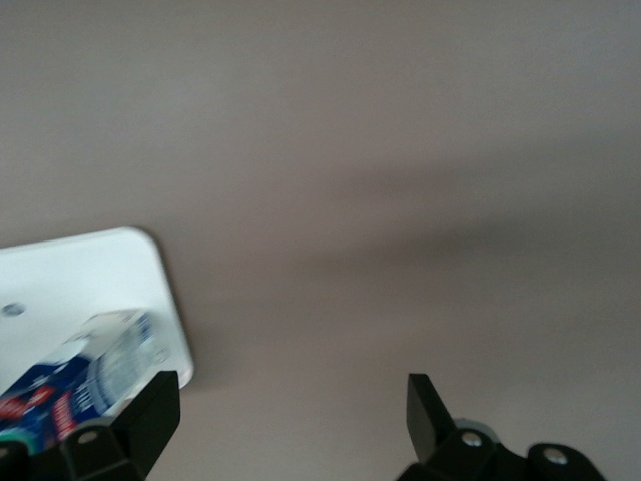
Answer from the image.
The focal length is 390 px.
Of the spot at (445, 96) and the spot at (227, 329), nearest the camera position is the spot at (445, 96).
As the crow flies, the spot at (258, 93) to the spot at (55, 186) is 25.5 centimeters.
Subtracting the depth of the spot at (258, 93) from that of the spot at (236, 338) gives 8.2 centimeters.
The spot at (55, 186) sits 43.5 centimeters from the camera.
